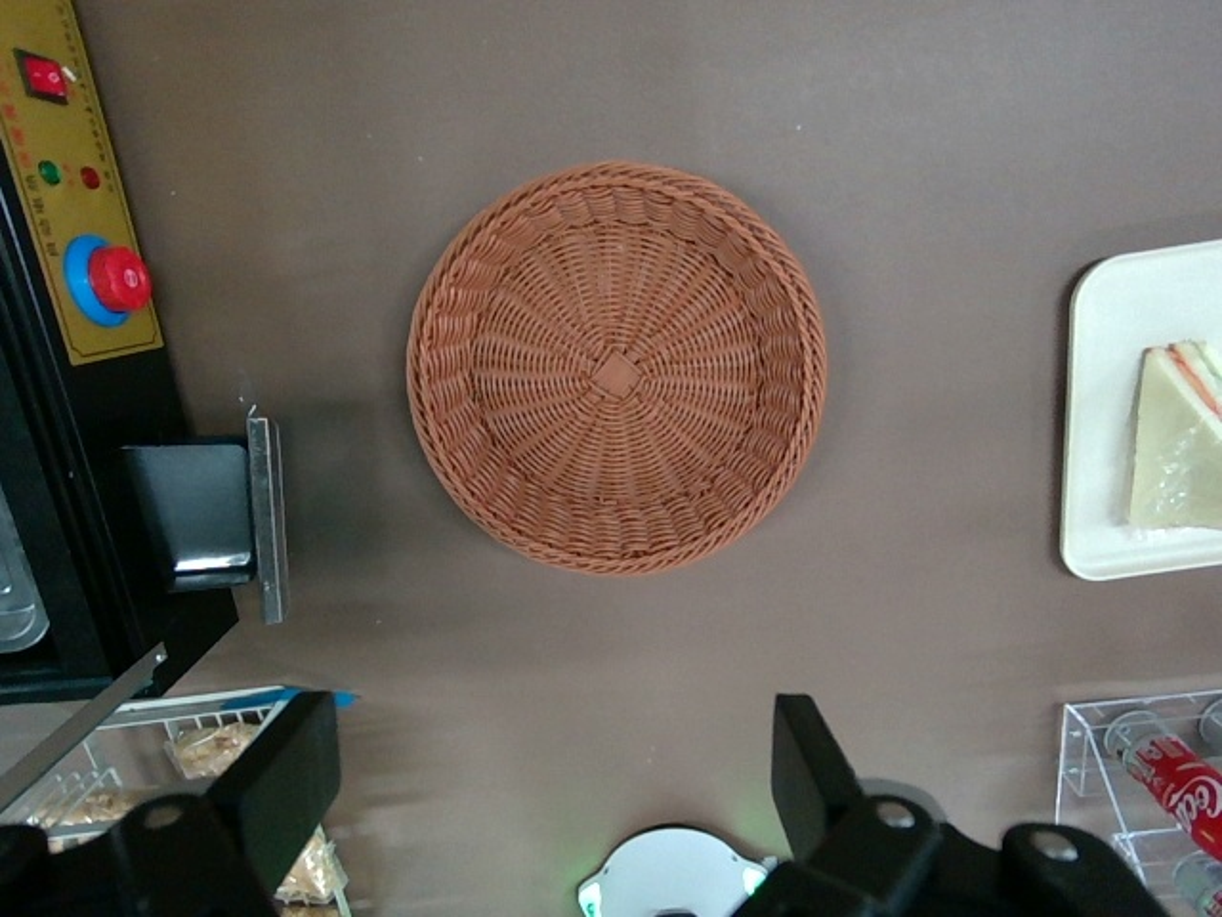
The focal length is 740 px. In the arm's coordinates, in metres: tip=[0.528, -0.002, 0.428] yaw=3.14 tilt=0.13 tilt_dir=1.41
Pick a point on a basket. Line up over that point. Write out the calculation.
Basket: at (615, 367)
Where the gripper would land: (607, 378)
Offset right in the picture ≈ 0.006 m
Offset up in the picture ≈ 0.008 m
Picture right, in the arm's axes = (cos(yaw), sin(yaw)) = (cos(3.14), sin(3.14)) = (-1.000, 0.002)
Picture up, in the arm's axes = (-sin(yaw), cos(yaw)) = (-0.002, -1.000)
Move = offset right × picture right + offset up × picture up = 0.006 × (-1.000, 0.002) + 0.008 × (-0.002, -1.000) = (-0.006, -0.008) m
New position = tip + move = (0.528, -0.002) + (-0.006, -0.008) = (0.522, -0.010) m
Distance to move = √((-0.006)² + (-0.008)²) = 0.010 m
Lined up already (within 0.02 m)? 0.010 < 0.02, so yes
